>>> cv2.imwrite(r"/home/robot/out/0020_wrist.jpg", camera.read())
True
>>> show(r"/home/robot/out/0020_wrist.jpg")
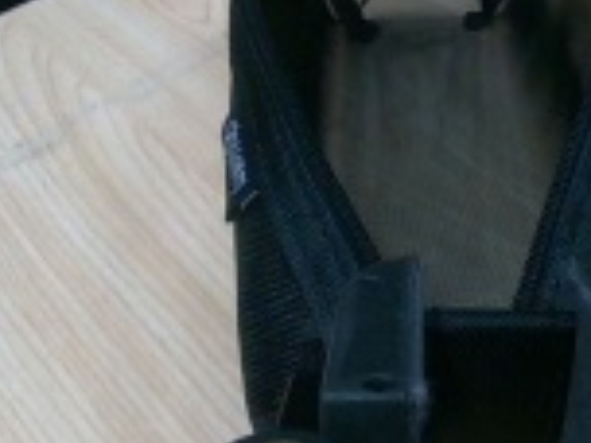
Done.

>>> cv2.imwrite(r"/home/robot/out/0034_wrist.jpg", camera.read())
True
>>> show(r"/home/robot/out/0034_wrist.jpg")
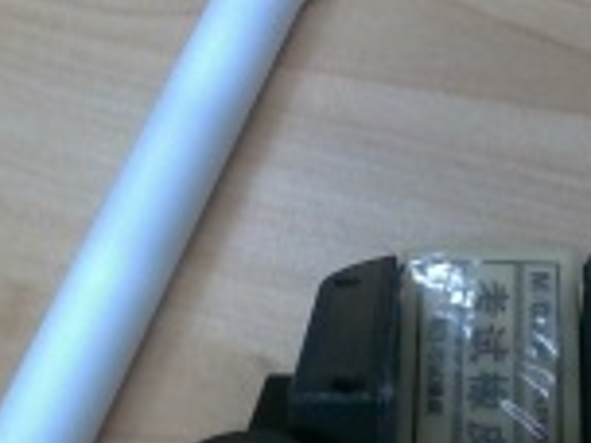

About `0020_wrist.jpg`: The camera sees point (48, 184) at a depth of 26cm.
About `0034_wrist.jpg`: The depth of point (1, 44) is 15cm.
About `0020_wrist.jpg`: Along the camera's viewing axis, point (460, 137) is 24cm out.
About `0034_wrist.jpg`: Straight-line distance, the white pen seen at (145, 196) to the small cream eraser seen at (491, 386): 6cm.
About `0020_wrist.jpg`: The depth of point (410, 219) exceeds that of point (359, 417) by 15cm.
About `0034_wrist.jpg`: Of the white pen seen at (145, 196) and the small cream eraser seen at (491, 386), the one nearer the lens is the small cream eraser.
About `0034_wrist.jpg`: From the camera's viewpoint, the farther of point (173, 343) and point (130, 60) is point (130, 60).
